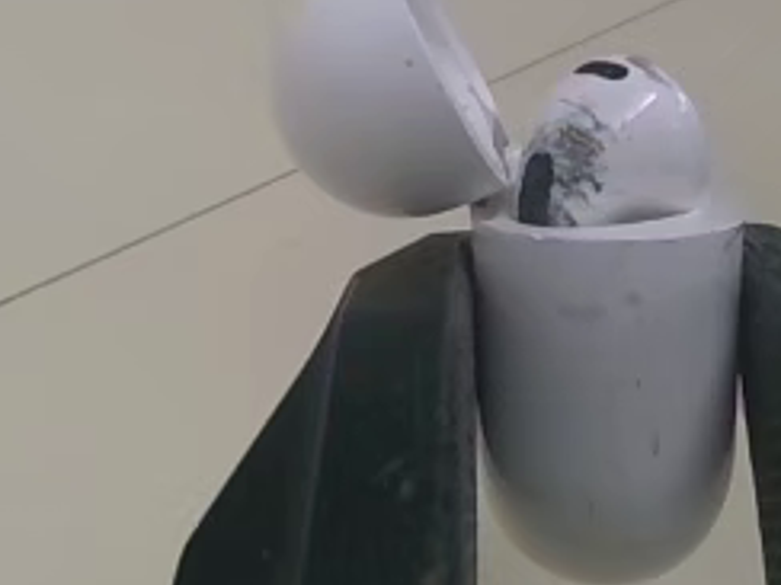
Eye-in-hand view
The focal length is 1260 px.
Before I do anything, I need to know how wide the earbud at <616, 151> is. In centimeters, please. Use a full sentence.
For the earbud at <616, 151>, the width is 1.3 cm.

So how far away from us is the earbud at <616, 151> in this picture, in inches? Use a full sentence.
In this image, the depth of the earbud at <616, 151> is roughly 3.5 in.

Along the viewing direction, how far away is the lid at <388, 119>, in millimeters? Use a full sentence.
The z-distance from the camera to the lid at <388, 119> is 88 mm.

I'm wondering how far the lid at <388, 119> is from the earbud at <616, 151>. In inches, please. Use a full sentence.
The actual distance between the earbud at <616, 151> and the lid at <388, 119> is close to 0.6 in.

